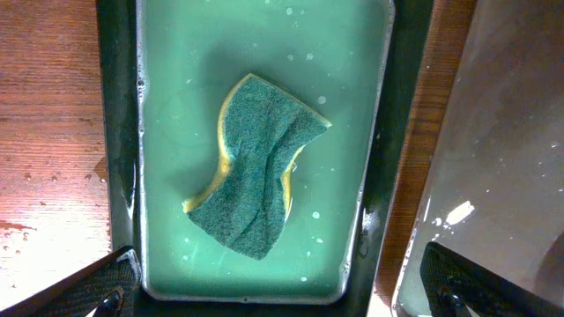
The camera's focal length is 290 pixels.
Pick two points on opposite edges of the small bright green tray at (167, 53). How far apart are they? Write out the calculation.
Real size ≈ 17.6 cm
Edge pixels: (139, 152), (369, 152)
Size in pixels = 369 − 139 = 230 px
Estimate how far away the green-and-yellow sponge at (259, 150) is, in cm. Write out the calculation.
Real size ≈ 11.8 cm
Edge pixels: (218, 241), (287, 92)
Size in pixels = √((287 − 218)² + (241 − 92)²) = 164 px
Distance from the camera = focal length × real size / size in pixels = 290 × 11.8 / 164 = 20.9 cm
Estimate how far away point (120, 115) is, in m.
0.18
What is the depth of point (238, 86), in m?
0.19
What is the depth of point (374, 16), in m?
0.20
